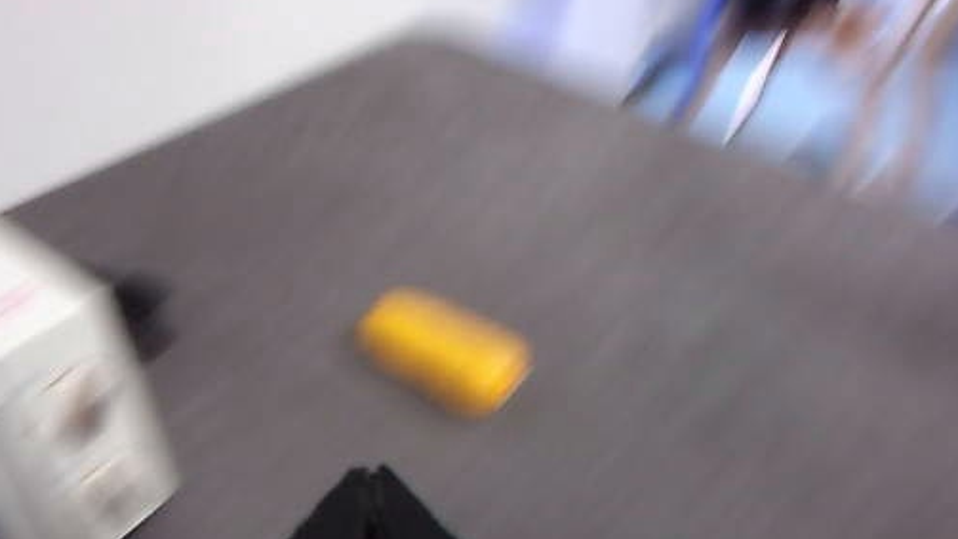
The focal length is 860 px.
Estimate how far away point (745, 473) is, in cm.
58.9
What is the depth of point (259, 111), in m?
0.97
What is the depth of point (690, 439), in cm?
61.3
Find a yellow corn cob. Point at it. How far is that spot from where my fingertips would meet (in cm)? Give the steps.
Where the fingertips would meet: pixel (375, 529), depth ≈ 12.3 cm
Yellow corn cob: pixel (444, 351), depth ≈ 62.4 cm
Ahead = object depth - fingertip depth = 62.4 - 12.3 = 50.1 cm
Right of the fingertips ≈ 5.4 cm
Down from the fingertips ≈ -0.8 cm
Distance = √(ahead² + right² + down²) = √(50.1² + 5.4² + (-0.8)²) = 50.4 cm
